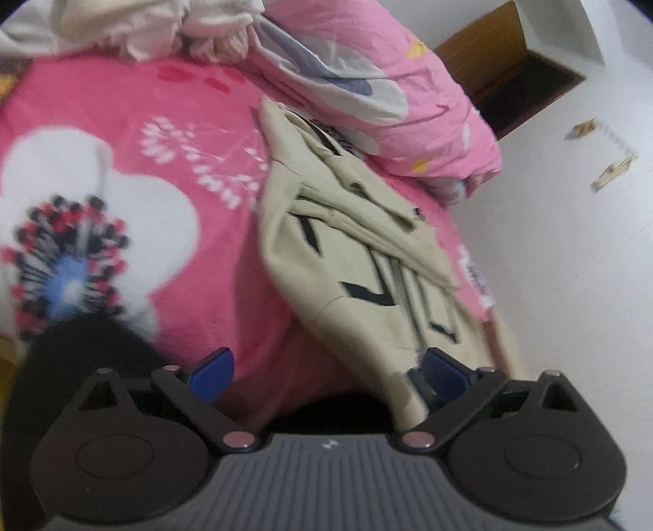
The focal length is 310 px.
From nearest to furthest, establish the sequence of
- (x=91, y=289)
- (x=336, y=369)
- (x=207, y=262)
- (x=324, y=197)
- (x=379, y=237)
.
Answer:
(x=91, y=289) → (x=207, y=262) → (x=336, y=369) → (x=324, y=197) → (x=379, y=237)

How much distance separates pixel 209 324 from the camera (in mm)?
201

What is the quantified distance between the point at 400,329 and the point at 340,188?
0.684 feet

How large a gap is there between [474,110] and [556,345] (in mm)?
1162

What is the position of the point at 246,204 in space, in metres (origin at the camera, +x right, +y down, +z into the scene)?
(-0.077, -0.071, 0.273)

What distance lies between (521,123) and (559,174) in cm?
61.0

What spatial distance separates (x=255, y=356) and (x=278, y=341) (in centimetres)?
2.3

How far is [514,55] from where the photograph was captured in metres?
1.824

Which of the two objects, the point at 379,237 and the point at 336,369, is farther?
the point at 379,237

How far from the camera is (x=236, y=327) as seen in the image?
214 millimetres

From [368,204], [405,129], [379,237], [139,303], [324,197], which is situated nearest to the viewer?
[139,303]

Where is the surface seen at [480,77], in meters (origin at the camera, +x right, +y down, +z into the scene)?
(1.391, -1.848, 2.064)

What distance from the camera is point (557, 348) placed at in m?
1.181

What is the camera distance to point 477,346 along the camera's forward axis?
52.1 centimetres

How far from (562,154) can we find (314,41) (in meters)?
1.876

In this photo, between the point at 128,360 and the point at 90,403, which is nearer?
the point at 90,403

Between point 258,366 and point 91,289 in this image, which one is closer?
point 91,289

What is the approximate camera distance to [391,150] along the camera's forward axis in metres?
0.606

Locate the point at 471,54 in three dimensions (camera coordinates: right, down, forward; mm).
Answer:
(1181, -1863, 1787)

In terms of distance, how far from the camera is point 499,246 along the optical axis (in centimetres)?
161.9

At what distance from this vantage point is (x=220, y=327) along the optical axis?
0.206m

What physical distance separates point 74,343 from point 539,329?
1.709 metres

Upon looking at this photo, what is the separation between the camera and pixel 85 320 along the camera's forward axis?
0.475 ft
